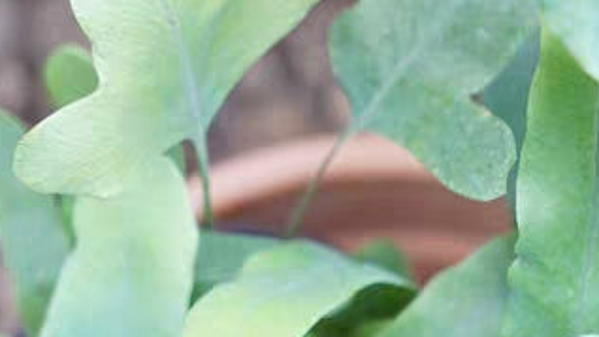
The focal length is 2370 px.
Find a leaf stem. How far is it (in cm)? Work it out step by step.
Pixel: (315, 183)
Opposite edges: (285, 236), (351, 123)
Span in the image = √((351 - 285)² + (236 - 123)²) = 131 px
Physical span ≈ 3.2 cm
Depth = focal length × physical span / span in the image = 2370 × 3.2 / 131 = 57.9 cm
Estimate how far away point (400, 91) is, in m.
0.528
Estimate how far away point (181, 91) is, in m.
0.503
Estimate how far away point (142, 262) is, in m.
0.520
